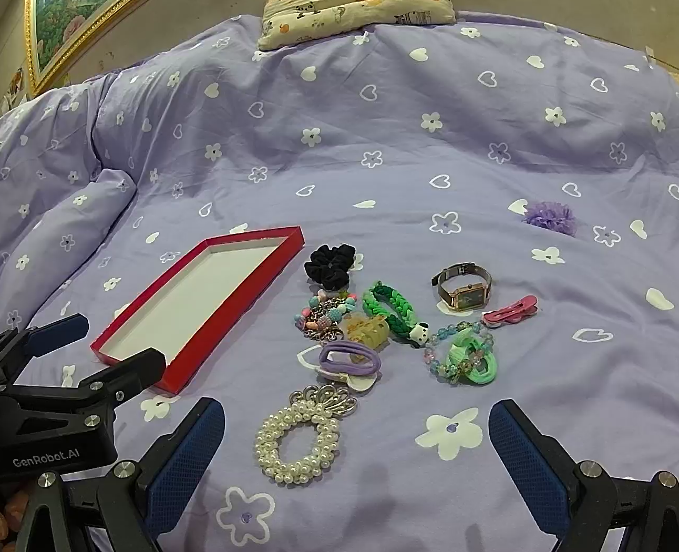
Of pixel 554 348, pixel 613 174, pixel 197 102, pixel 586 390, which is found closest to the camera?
pixel 586 390

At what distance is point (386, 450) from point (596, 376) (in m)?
0.164

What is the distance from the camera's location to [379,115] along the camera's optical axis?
59.9 centimetres

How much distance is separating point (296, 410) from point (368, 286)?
0.573 ft

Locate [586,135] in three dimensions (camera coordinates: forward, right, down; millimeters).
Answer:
(420, 441, -271)

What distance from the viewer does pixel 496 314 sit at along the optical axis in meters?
0.264

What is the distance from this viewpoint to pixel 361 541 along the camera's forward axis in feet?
0.434

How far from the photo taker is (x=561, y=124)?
1.444 ft

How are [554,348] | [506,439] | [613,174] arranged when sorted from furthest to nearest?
[613,174], [554,348], [506,439]

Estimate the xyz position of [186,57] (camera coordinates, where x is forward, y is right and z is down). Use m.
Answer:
(0.633, -0.402, -0.582)

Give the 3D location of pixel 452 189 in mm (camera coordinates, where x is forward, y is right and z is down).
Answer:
(504, 185, -147)

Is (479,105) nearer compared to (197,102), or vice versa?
(479,105)

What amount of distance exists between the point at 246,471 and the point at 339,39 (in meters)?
0.786

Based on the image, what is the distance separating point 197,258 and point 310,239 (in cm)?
21.4

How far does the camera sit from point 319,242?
1.516 ft

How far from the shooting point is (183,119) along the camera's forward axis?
669mm

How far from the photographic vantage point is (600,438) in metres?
0.141

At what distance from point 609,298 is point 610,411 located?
14.5cm

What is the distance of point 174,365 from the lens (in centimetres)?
26.2

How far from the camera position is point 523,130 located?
0.476m

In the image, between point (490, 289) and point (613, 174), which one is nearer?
point (490, 289)

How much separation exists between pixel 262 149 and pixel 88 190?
0.560 metres

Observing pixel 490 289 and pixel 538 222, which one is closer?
pixel 490 289
